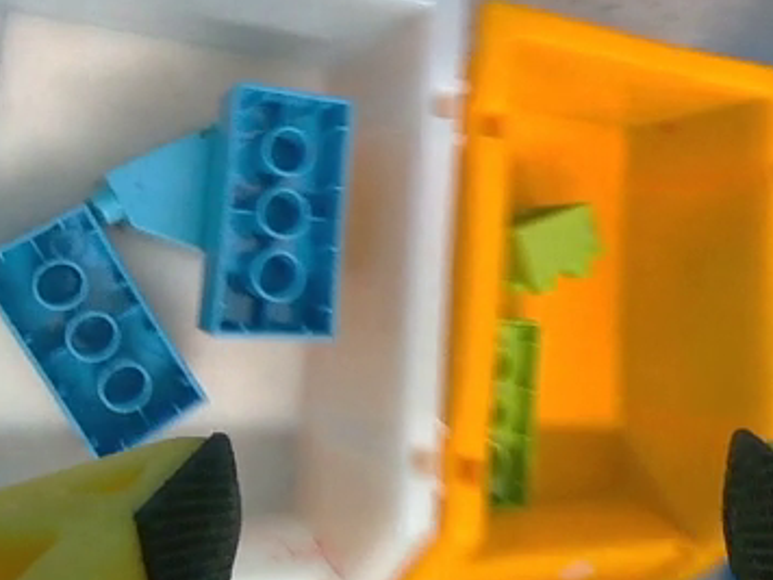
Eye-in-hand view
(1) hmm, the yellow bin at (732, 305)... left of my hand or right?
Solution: To line up with the yellow bin at (732, 305), the gripper must shift right.
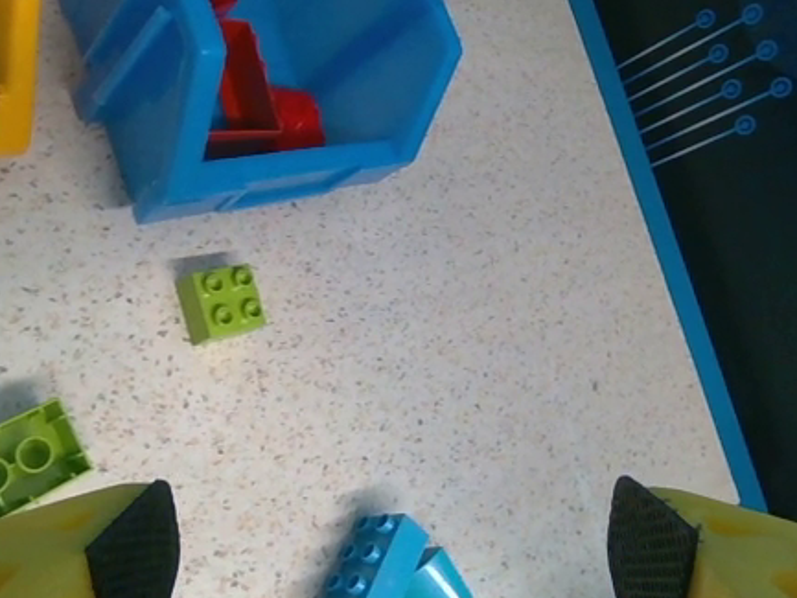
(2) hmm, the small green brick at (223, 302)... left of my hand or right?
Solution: To line up with the small green brick at (223, 302), the gripper must shift left.
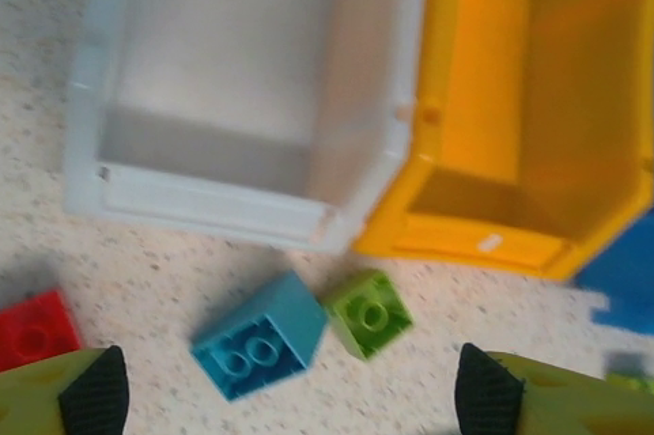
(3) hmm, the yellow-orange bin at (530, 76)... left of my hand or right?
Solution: To line up with the yellow-orange bin at (530, 76), the gripper must shift right.
